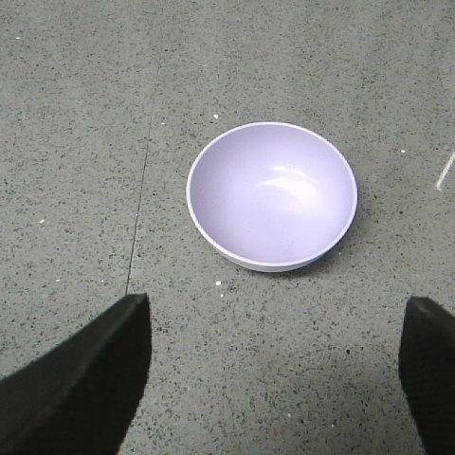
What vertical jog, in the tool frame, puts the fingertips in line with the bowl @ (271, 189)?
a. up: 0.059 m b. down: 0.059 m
b

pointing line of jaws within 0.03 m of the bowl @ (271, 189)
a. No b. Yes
a

